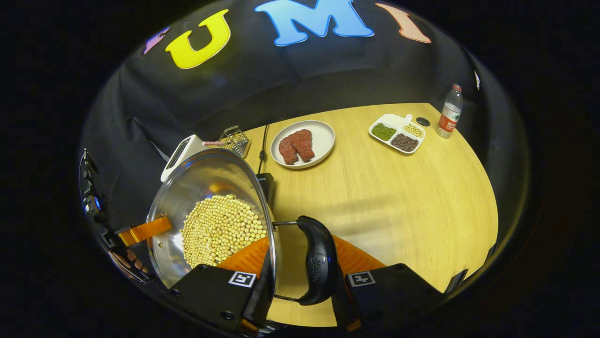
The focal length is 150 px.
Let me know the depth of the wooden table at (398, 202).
276 millimeters.
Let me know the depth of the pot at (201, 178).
213 millimeters.
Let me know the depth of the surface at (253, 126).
658 millimeters.
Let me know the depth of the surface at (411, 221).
238 millimeters.
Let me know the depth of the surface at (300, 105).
564 millimeters.
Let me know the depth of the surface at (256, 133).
624 millimeters.
